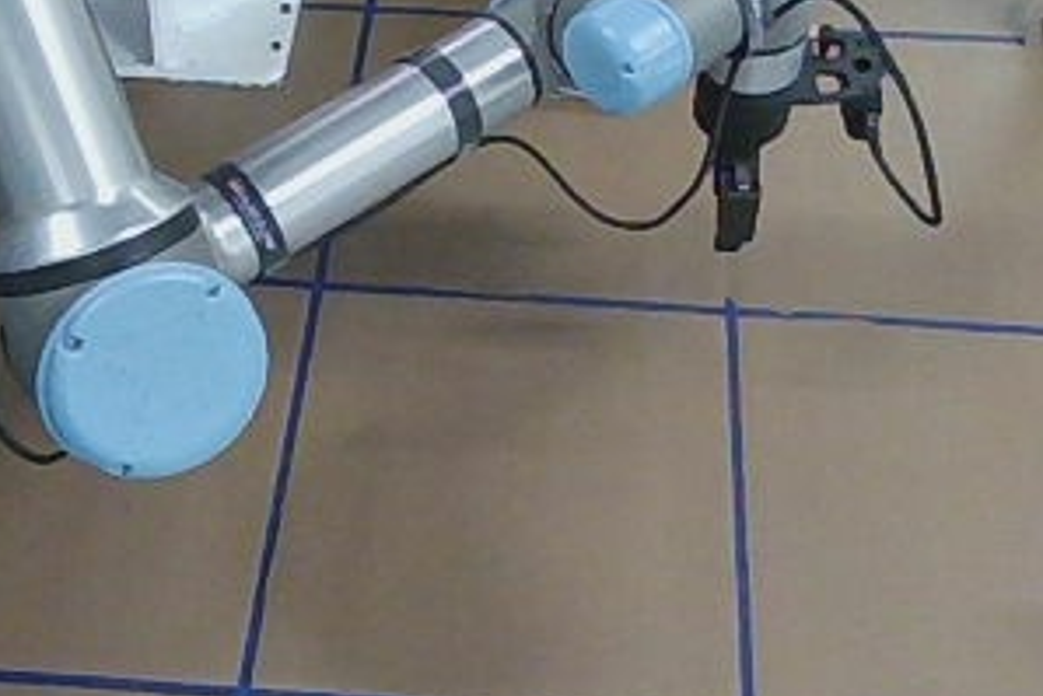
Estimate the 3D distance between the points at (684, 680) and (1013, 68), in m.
0.82
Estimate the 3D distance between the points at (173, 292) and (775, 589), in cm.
63.0
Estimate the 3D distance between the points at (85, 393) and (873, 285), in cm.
85.2
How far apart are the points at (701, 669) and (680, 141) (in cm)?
57.4
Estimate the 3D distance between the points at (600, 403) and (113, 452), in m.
0.60
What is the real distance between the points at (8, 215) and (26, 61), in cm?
7.9
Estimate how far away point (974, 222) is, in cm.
130.2
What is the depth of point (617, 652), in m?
1.04
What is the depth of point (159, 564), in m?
1.09
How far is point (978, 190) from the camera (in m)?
1.33
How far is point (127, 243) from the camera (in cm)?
63.8
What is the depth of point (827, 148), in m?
1.36
